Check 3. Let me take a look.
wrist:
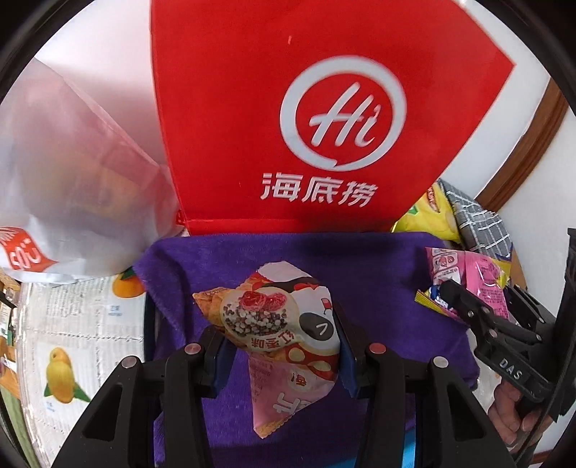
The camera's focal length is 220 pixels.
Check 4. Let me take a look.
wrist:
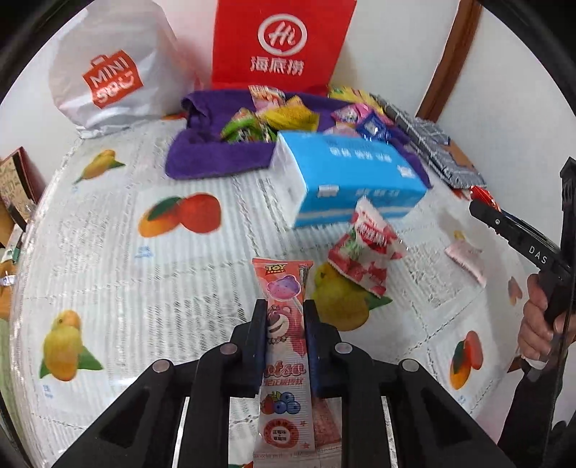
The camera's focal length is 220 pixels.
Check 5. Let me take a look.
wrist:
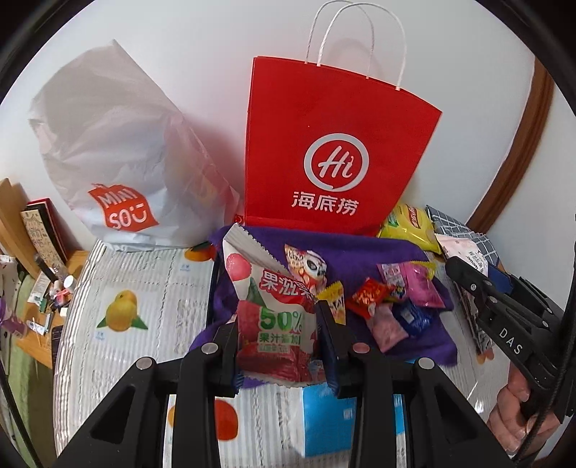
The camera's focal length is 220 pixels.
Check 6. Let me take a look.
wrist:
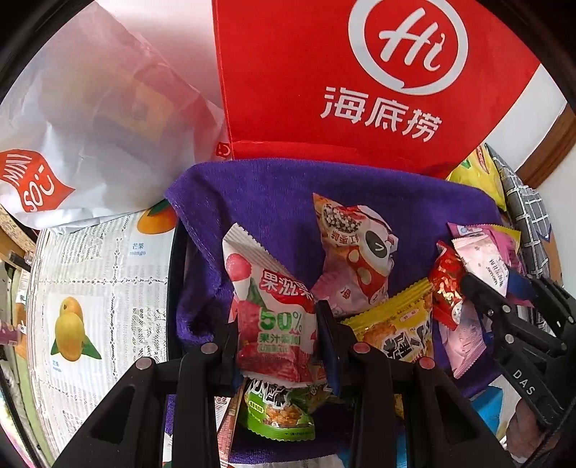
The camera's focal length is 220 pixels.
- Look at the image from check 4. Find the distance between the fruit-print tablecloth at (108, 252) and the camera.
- approx. 15.6 cm
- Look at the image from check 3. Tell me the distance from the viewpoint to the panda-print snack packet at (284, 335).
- approx. 7.8 cm
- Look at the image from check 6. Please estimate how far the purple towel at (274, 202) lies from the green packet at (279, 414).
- approx. 14.6 cm
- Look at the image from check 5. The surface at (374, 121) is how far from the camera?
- approx. 20.8 cm
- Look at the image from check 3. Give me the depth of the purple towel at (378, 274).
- approx. 24.3 cm
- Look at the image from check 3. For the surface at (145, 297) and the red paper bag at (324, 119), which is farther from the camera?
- the surface at (145, 297)
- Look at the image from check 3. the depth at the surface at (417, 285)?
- approx. 23.8 cm
